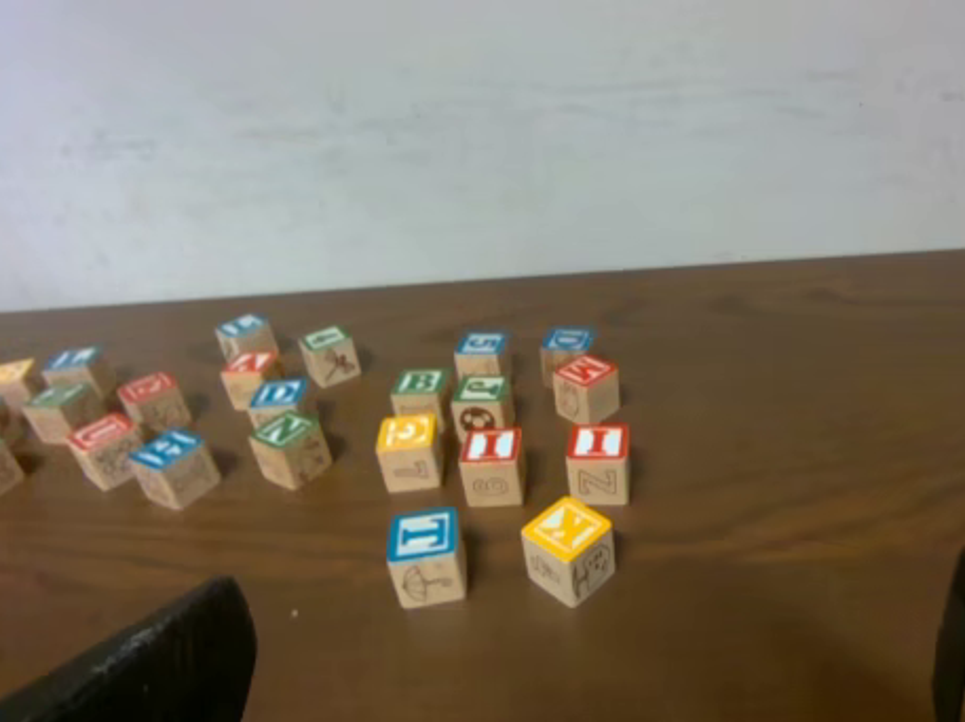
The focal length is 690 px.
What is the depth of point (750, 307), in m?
0.54
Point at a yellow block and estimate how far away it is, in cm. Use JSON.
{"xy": [569, 526], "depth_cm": 30.5}
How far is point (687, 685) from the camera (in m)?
0.27
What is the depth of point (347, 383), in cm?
48.8
